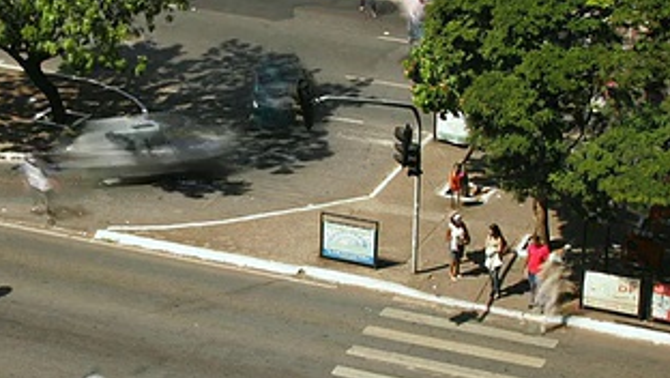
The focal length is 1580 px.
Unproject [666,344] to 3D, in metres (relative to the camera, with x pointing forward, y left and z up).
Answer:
(31.83, -6.61, -3.11)

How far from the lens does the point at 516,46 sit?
1253 inches

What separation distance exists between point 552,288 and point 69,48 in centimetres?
1251

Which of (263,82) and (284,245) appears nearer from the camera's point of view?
(284,245)

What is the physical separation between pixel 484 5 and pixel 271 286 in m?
7.39

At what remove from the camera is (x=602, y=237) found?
36482mm

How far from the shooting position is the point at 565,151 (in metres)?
31.9

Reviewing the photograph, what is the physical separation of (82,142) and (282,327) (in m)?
8.93

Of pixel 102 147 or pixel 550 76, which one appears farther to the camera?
pixel 102 147

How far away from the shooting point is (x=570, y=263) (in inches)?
1376

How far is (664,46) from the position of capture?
31.1 metres

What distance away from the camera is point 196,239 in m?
35.4

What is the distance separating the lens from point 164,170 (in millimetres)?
37905

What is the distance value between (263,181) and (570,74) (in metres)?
9.92

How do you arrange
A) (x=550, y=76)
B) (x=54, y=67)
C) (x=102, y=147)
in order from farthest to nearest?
(x=54, y=67) > (x=102, y=147) > (x=550, y=76)

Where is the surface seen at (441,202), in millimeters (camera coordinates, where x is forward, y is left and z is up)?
(37774, -2528, -334)

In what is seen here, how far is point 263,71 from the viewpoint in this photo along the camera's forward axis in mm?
42546

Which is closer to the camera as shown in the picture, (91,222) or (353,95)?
(91,222)

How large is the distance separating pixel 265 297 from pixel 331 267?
207 centimetres

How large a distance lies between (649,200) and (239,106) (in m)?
15.4

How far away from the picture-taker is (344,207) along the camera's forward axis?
37.3 metres

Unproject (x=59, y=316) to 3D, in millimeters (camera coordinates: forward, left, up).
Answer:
(31439, 5542, -2568)

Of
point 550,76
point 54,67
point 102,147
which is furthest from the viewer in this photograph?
point 54,67
